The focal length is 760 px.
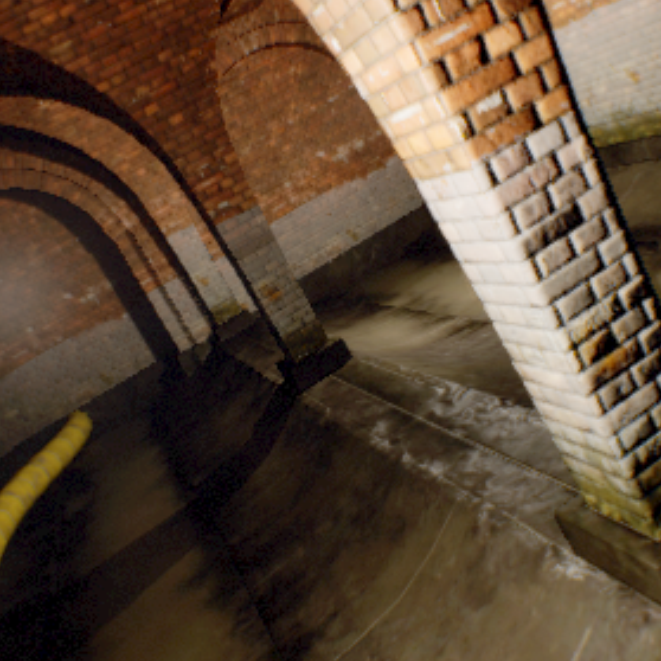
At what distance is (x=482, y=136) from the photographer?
2.52 m

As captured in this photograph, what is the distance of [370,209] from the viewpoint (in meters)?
13.2

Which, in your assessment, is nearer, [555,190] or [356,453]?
[555,190]

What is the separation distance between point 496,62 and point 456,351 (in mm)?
4948

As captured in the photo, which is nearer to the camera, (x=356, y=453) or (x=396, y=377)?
(x=356, y=453)

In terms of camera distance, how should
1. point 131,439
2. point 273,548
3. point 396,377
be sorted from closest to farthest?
point 273,548, point 396,377, point 131,439

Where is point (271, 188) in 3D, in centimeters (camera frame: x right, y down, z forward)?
(-102, -241, 1262)

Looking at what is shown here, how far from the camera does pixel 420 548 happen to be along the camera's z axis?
14.4ft

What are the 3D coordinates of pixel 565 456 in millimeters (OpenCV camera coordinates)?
(968, 515, 3219)

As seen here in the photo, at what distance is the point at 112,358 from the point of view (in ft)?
40.5

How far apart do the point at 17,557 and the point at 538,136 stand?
25.5ft

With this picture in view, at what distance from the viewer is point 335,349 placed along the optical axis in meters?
7.65

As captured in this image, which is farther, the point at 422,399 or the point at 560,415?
the point at 422,399

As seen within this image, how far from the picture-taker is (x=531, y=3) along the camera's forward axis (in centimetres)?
251

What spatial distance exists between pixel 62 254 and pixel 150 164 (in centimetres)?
218

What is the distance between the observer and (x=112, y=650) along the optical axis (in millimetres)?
5751

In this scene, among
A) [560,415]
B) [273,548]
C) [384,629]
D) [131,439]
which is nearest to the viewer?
[560,415]

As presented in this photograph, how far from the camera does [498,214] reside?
2572 millimetres

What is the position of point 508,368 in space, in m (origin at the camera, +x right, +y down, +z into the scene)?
(1.45, 0.30, 6.33)

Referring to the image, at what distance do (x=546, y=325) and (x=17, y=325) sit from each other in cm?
1078

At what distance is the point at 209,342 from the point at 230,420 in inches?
132

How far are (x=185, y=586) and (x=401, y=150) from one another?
4458 millimetres

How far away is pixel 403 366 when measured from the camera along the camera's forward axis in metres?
6.75
